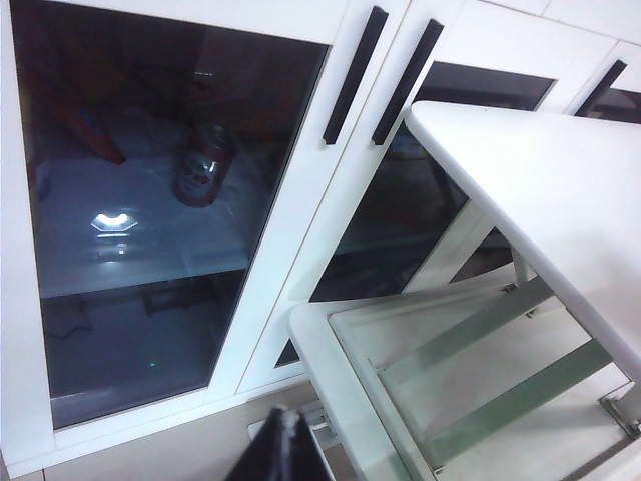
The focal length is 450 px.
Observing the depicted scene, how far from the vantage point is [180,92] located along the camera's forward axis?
1.350 feet

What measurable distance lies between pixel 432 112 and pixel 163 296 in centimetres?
44.4

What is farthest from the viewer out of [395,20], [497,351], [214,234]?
[497,351]

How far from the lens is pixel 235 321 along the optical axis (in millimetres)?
746

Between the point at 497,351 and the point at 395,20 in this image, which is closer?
the point at 395,20

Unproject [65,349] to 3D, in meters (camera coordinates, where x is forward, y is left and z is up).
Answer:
(0.629, 0.362, -0.148)

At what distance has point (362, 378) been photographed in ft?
2.309

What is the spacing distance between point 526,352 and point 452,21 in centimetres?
61.2

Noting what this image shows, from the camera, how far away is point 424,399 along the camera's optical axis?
0.695m

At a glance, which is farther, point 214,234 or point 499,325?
point 499,325

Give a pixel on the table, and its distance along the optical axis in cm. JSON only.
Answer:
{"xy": [541, 191], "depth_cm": 47.3}

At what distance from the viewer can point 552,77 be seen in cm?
63.8

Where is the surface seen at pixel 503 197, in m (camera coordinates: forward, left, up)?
(0.434, -0.166, 0.042)

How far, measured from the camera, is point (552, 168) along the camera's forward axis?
0.526 meters

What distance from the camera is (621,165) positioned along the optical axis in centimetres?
62.4

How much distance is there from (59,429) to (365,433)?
51.0cm

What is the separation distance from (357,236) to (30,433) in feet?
1.927

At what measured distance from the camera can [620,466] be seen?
731 millimetres
